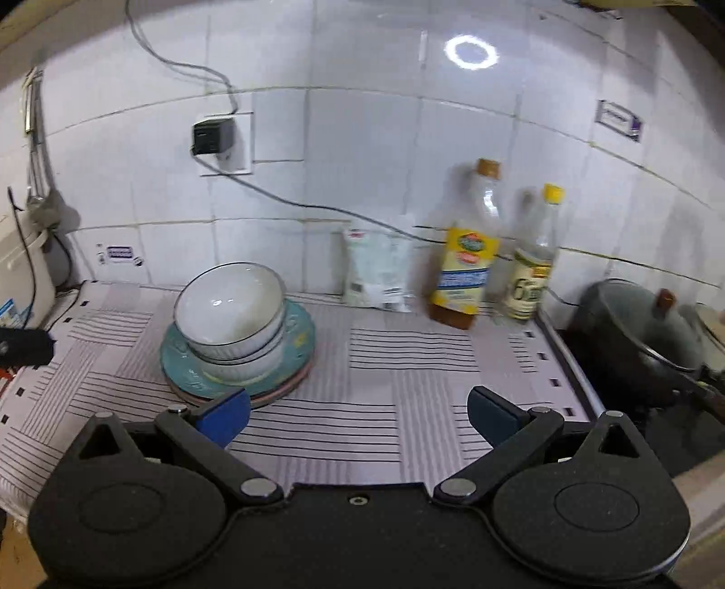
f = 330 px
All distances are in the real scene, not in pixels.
1. Give me the direct distance from the point at (173,396) to the point at (495,423).
Around 39.3 cm.
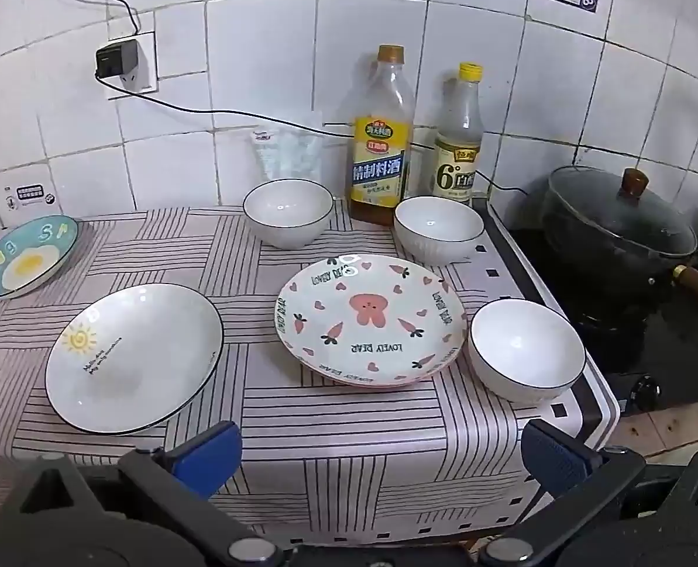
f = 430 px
2. Give me the direct distance from the point at (443,427) to the point at (57,491).
Around 35.9 cm.
